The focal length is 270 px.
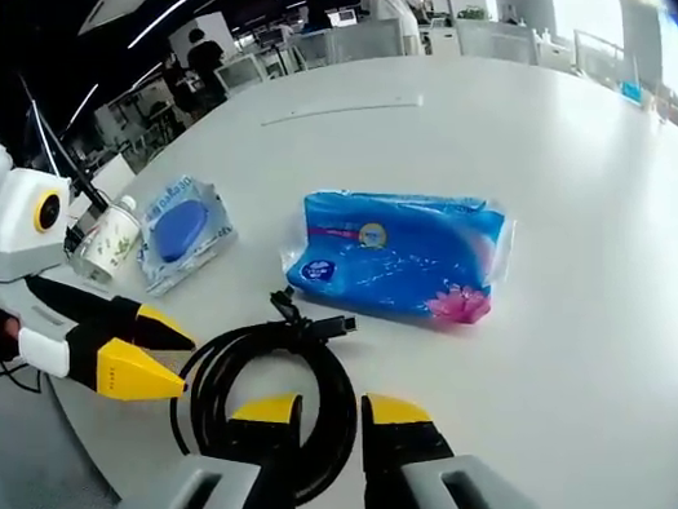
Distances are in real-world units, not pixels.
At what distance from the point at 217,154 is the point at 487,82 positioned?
569mm

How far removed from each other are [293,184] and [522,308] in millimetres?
243

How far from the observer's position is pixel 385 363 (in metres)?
0.14

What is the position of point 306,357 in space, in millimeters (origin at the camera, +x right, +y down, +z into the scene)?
(-18, 57, 144)

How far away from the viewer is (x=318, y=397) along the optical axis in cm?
13.4

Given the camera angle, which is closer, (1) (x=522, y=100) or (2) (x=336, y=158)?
(2) (x=336, y=158)

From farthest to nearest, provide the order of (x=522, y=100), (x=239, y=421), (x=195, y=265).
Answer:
(x=522, y=100), (x=195, y=265), (x=239, y=421)

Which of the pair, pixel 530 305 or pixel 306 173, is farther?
pixel 306 173

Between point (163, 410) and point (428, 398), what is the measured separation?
180 millimetres

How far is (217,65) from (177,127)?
71.35 inches

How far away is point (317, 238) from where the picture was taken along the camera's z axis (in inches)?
7.58

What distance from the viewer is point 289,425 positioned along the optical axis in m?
0.07

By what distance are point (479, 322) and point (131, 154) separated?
5.33 metres

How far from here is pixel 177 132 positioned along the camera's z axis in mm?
3588

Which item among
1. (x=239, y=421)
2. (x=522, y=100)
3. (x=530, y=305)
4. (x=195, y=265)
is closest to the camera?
(x=239, y=421)

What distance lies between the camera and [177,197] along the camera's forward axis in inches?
13.32

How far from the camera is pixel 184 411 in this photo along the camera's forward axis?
141mm

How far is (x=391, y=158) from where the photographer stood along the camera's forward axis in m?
0.28

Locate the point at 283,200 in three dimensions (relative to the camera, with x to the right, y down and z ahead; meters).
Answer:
(-0.055, -0.055, 0.268)

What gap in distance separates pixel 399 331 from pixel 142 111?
18.500 ft

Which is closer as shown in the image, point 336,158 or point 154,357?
point 154,357

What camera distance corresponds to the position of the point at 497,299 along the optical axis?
0.15m

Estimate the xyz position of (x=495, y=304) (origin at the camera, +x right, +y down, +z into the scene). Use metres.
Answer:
(0.096, 0.028, 0.145)
